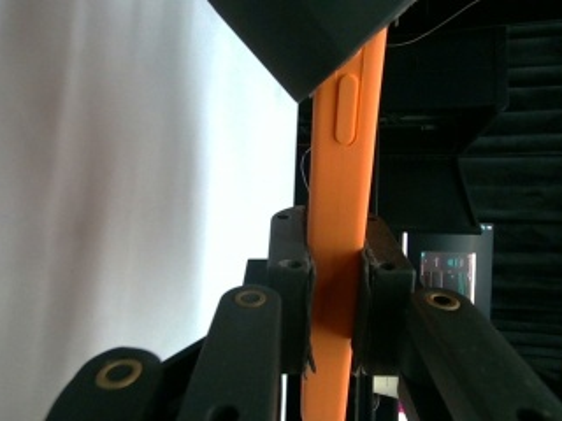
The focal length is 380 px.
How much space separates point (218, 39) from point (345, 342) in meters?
0.236

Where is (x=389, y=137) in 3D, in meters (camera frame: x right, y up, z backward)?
(0.410, 0.277, -1.443)

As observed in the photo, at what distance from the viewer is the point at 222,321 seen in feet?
0.205

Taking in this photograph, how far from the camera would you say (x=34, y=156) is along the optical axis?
0.122 metres

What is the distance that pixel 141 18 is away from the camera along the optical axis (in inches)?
6.95

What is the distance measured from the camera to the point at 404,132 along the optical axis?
1434mm

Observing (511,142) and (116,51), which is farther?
(511,142)

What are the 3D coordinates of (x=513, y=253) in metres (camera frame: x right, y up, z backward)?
(0.952, -0.176, -1.542)

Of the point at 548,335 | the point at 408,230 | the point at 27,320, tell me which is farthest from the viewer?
the point at 548,335

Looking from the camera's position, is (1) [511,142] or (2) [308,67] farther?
(1) [511,142]

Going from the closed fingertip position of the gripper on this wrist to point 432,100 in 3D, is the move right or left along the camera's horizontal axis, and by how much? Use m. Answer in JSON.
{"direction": "right", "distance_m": 0.445}

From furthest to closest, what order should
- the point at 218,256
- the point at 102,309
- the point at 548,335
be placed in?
1. the point at 548,335
2. the point at 218,256
3. the point at 102,309

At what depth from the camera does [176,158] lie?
0.689 ft

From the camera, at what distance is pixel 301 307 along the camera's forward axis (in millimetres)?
76

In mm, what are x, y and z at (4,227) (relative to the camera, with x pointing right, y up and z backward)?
(-81, -5, -112)

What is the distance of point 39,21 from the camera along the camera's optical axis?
0.404 ft

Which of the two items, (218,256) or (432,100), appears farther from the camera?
(432,100)

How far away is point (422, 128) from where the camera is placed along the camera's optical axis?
140.8cm

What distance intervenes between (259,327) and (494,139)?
5.996ft

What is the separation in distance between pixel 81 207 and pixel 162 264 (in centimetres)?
6.3

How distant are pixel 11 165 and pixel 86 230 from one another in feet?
0.123

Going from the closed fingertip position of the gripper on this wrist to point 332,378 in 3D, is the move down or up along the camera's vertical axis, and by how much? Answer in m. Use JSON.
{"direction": "down", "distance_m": 0.033}

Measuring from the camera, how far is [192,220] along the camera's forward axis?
9.03 inches

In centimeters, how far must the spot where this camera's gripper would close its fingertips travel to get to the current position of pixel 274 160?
30.4

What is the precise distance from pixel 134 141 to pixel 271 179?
235mm

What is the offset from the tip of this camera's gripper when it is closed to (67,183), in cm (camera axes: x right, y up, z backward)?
(-8.6, 1.6, -2.3)

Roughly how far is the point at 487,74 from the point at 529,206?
731 mm
